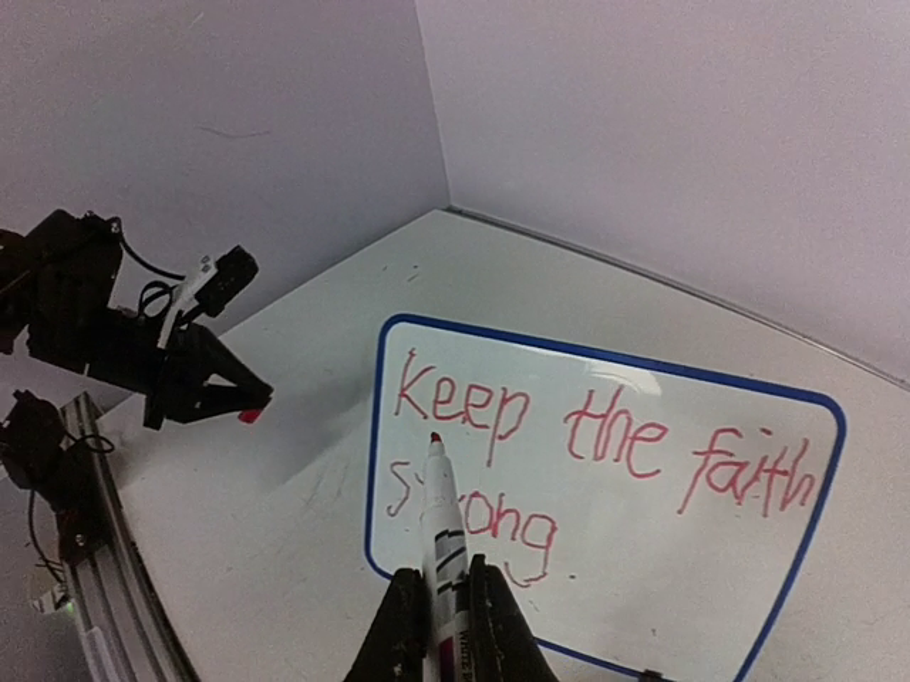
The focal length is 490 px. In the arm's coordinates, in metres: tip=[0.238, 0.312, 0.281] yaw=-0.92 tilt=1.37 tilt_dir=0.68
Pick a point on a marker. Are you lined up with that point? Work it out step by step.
Marker: at (450, 664)
Going straight down, the gripper lands at: (454, 591)
Error right in the image: about 0.000 m
Error up in the image: about -0.019 m
Image right, in the arm's axes = (cos(yaw), sin(yaw)) = (cos(-0.92), sin(-0.92)) = (0.606, -0.796)
Image up, in the arm's axes = (-sin(yaw), cos(yaw)) = (0.796, 0.606)
Move = error right * image right + error up * image up = 0.000 * (0.606, -0.796) + (-0.019) * (0.796, 0.606) = (-0.015, -0.012) m
Target = tip + move = (0.238, 0.312) + (-0.015, -0.012) = (0.223, 0.300) m
Distance to move = sqrt((-0.015)^2 + (-0.012)^2) = 0.019 m
Lined up (within 0.02 m)? 0.019 < 0.02, so yes
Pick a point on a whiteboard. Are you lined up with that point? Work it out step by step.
Whiteboard: at (643, 496)
Going straight down, the gripper lands at: (454, 591)
Error right in the image: about 0.090 m
Error up in the image: about 0.107 m
Image right, in the arm's axes = (cos(yaw), sin(yaw)) = (cos(-0.92), sin(-0.92)) = (0.606, -0.796)
Image up, in the arm's axes = (-sin(yaw), cos(yaw)) = (0.796, 0.606)
Move = error right * image right + error up * image up = 0.090 * (0.606, -0.796) + 0.107 * (0.796, 0.606) = (0.140, -0.007) m
Target = tip + move = (0.238, 0.312) + (0.140, -0.007) = (0.378, 0.305) m
Distance to move = sqrt(0.140^2 + (-0.007)^2) = 0.140 m
Lined up (within 0.02 m)? 0.140 >= 0.02, so no
